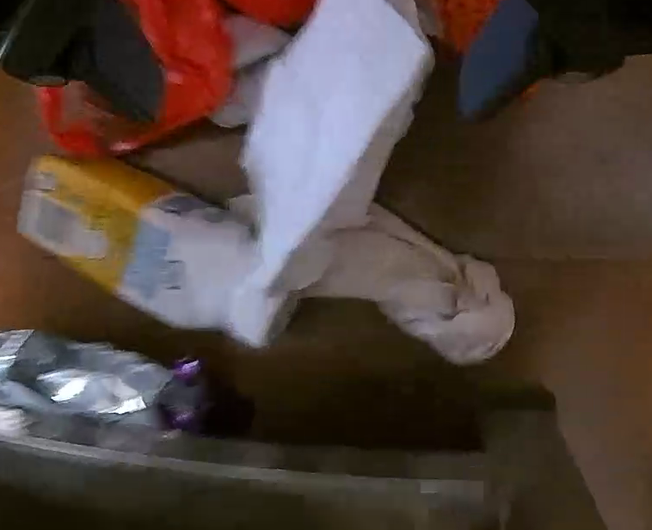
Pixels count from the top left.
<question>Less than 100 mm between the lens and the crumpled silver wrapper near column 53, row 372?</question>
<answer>no</answer>
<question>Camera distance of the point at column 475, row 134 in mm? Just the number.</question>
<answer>282</answer>
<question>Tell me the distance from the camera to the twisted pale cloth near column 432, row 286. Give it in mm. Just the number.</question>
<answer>264</answer>
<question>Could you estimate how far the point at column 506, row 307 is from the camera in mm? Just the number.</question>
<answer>261</answer>
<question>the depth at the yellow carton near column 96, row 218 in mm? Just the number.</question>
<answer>248</answer>
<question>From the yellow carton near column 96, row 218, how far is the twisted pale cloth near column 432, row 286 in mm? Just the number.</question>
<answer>140</answer>
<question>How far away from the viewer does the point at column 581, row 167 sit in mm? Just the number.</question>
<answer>273</answer>
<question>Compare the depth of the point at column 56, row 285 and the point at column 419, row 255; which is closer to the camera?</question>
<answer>point at column 419, row 255</answer>
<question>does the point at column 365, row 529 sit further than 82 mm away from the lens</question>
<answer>yes</answer>
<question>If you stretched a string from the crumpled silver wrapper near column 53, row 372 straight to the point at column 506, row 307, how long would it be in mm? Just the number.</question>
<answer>203</answer>
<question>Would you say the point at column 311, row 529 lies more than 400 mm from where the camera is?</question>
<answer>no</answer>
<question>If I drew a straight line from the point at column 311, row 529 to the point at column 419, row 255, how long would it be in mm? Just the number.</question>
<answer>126</answer>
